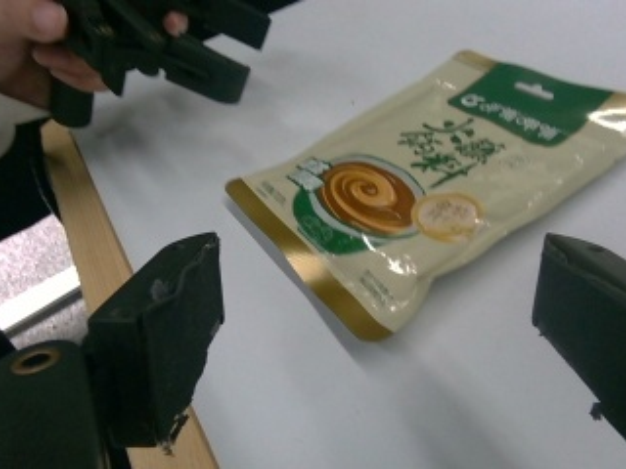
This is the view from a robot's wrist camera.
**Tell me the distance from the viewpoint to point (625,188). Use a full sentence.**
The distance between the camera and point (625,188) comes out to 7 in.

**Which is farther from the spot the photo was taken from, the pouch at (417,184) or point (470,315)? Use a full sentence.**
Of the pouch at (417,184) and point (470,315), the more remote from the camera is the pouch at (417,184).

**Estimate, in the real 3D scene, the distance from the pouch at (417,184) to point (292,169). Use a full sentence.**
As the crow flies, the pouch at (417,184) to point (292,169) is 3 in.

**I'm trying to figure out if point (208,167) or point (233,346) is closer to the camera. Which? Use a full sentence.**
Comparing how far point (208,167) and point (233,346) are from the camera, the nearer is point (233,346).

